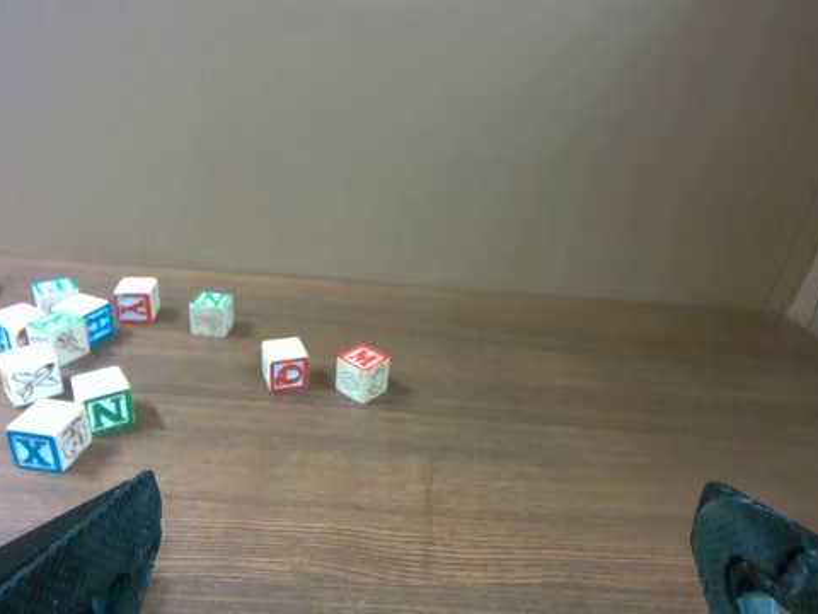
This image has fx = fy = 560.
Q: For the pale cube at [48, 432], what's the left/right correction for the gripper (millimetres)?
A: Estimate: 221mm to the left.
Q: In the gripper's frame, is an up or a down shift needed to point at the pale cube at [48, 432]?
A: It's down.
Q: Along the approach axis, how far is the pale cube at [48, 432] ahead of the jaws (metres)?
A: Looks like 0.185m.
